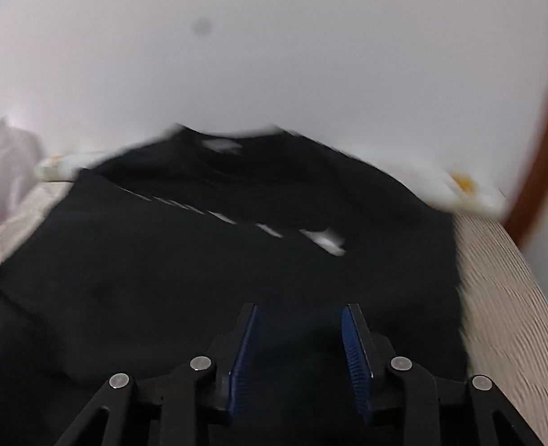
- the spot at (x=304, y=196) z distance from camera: 34 centimeters
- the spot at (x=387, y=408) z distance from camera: 6 centimeters
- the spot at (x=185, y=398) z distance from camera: 6 centimeters
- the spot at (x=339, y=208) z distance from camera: 33 centimeters
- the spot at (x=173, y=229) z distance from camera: 29 centimeters
